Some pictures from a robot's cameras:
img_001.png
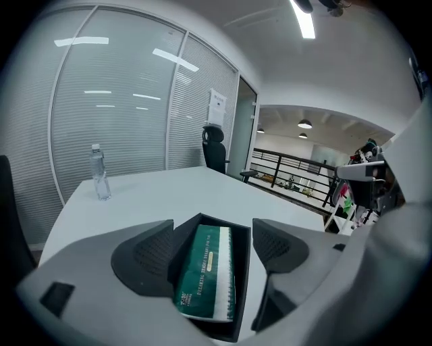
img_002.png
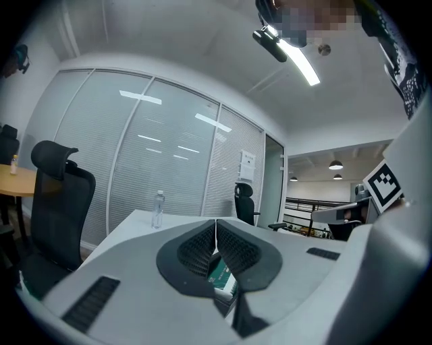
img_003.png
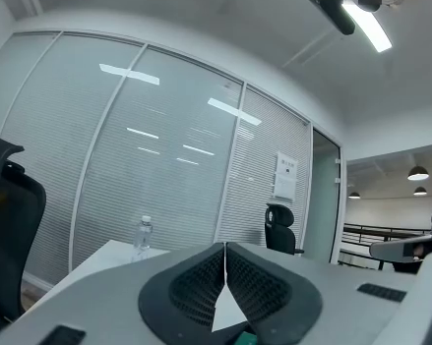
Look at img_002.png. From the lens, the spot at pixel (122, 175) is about 0.8 m away.
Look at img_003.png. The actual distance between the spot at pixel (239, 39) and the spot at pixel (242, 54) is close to 0.3 m.
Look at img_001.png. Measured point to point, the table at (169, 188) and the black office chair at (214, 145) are 0.6 m apart.
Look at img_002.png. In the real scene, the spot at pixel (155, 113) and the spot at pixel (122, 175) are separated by 0.8 m, point to point.
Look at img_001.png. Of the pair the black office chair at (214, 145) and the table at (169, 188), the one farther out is the black office chair.
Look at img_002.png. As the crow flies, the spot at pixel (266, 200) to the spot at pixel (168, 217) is 2.3 m.
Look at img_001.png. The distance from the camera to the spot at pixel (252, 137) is 2.3 m.
